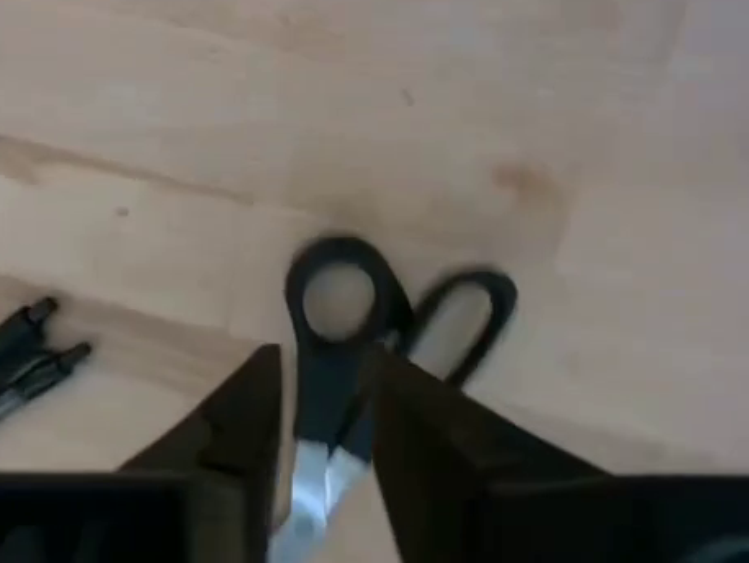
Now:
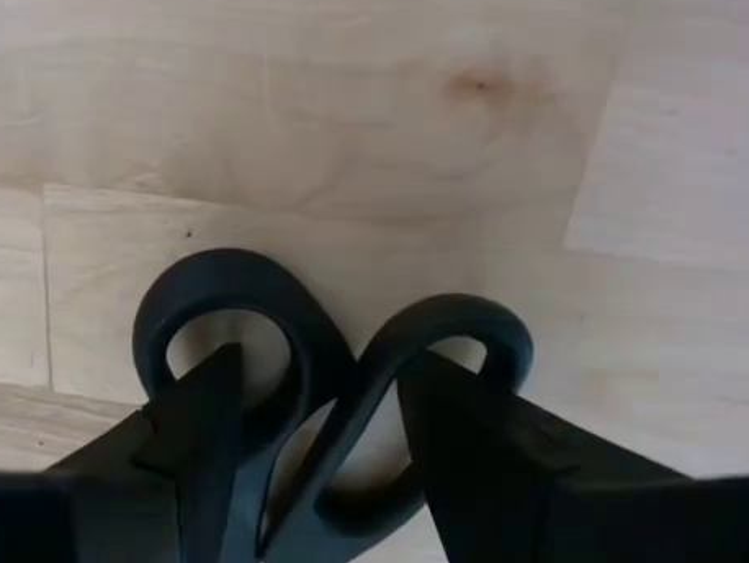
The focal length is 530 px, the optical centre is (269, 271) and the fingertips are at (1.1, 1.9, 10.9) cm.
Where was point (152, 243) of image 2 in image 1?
[310, 239]
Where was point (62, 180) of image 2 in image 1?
[265, 200]
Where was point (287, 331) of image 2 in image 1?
[375, 283]
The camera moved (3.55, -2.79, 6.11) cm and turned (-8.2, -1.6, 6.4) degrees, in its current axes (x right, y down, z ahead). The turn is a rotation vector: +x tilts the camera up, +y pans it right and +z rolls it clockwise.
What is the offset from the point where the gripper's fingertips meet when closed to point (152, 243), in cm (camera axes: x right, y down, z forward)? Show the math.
Same point in image 1: (310, 239)
Lens distortion: small
Without the rotation = (310, 239) rotated by (8.2, 1.6, -6.4) degrees = (318, 156)
Shift in x = 318 - 152 = 166 px
Pixels from centre = 318 - 269 = 49 px
Depth = (focal length · move right - pixels from centre · move ahead) / shift = (530 · 3.55 - 49 · 6.11) / 166 = (1881.5 - 299.39) / 166 = 1582.11 / 166 = 9.5 cm
Right of the camera = (x - centre x) · depth / focal length = (152 - 269) · 9.5 / 530 = -2.1 cm
Down from the camera = (y - centre y) · depth / focal length = (243 - 271) · 9.5 / 530 = -0.5 cm
From the fingertips = (right, down, depth) - fingertips = (-2.1, -0.5, 9.5) - (1.1, 1.9, 10.9) = (-3.2, -2.4, -1.4) cm
Between the fingers? no
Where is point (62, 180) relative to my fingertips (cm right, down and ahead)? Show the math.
Same point in image 1: (265, 200)
Lens distortion: small
Without the rotation = (265, 200) rotated by (8.2, 1.6, -6.4) degrees = (267, 121)
Shift in x = 267 - 62 = 205 px
Pixels from centre = 267 - 269 = -2 px
Depth = (focal length · move right - pixels from centre · move ahead) / shift = (530 · 3.55 - (-2) · 6.11) / 205 = (1881.5 - (-12.22)) / 205 = 1893.72 / 205 = 9.2 cm
Right of the camera = (x - centre x) · depth / focal length = (62 - 269) · 9.2 / 530 = -3.6 cm
Down from the camera = (y - centre y) · depth / focal length = (180 - 271) · 9.2 / 530 = -1.6 cm
From the fingertips = (right, down, depth) - fingertips = (-3.6, -1.6, 9.2) - (1.1, 1.9, 10.9) = (-4.7, -3.5, -1.7) cm
Between the fingers? no
